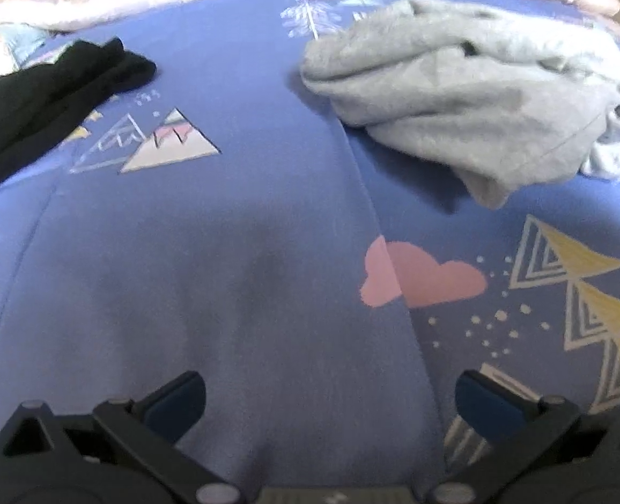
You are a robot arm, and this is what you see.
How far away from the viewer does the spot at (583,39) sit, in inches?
7.3
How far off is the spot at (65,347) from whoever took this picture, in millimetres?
185
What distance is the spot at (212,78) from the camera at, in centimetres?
40.5
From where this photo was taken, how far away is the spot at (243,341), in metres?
0.181
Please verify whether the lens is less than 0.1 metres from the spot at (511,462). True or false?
True
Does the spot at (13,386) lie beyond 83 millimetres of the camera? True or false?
True
